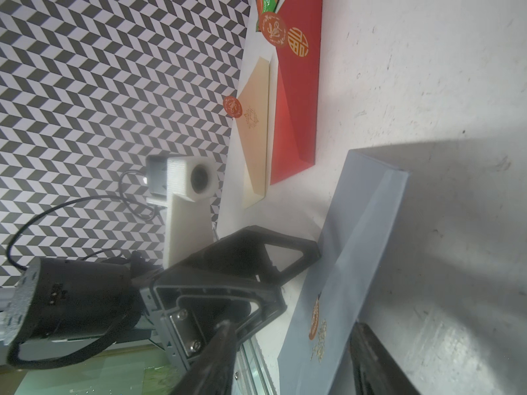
Along the image's horizontal axis, which side of the envelope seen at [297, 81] do the jaws fall on?
Answer:
Left.
To line up with the gold emblem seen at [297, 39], should the gripper sidestep left or right?
Answer:
Right.
Would the fingertips stop short of being level with the gold emblem if the gripper moved 13 cm the way it points? True or false?
Answer:
True.
In the direction the gripper is pointing, would moving 30 cm leave the fingertips short of the envelope? True or false?
Answer:
False.
